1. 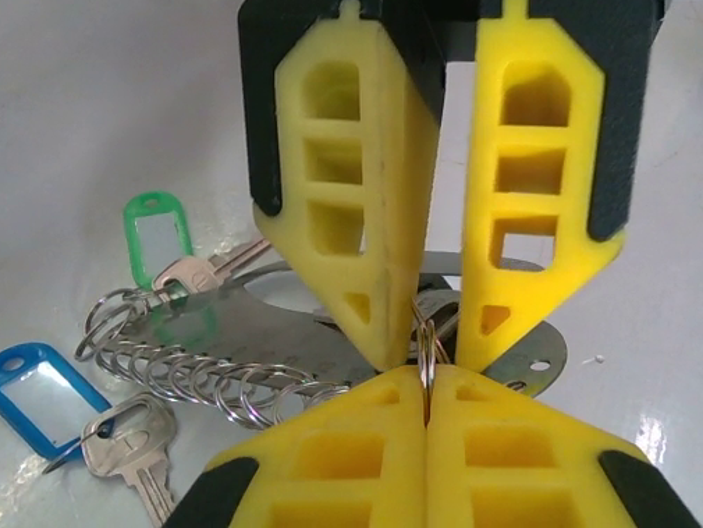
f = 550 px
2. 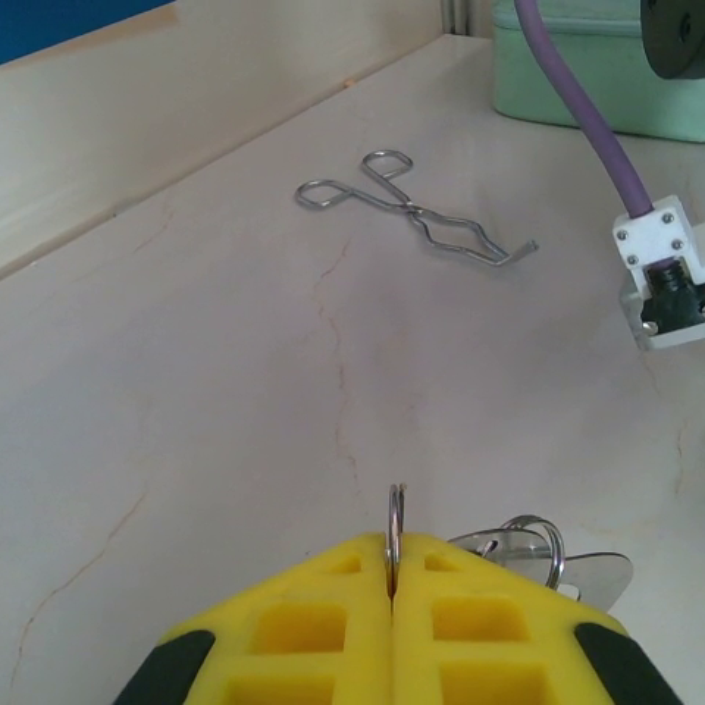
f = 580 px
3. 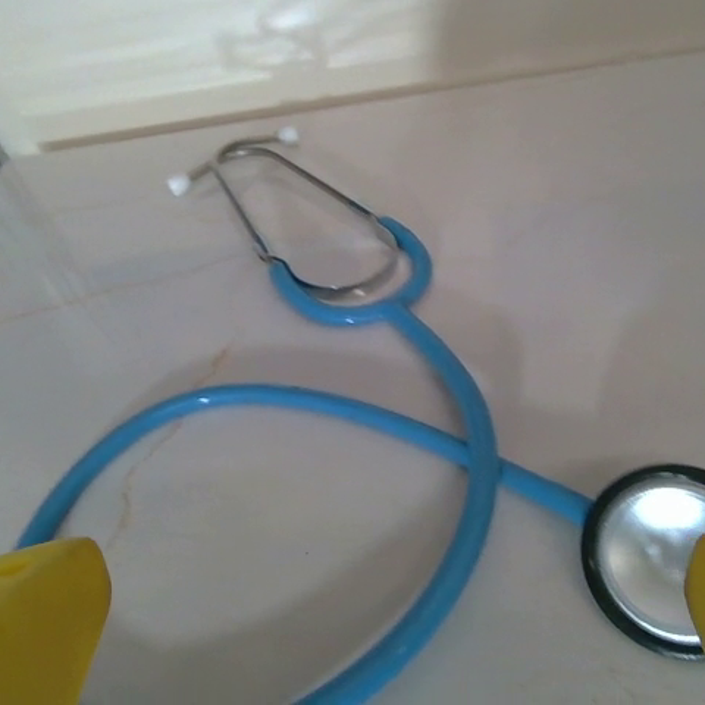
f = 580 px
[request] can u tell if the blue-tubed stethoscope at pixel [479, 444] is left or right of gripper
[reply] right
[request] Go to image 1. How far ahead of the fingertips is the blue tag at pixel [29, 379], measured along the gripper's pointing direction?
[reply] 61 millimeters
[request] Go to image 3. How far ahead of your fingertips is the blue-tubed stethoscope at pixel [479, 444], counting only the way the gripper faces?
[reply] 79 millimeters
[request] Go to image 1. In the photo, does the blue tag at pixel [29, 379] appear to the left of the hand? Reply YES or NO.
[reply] YES
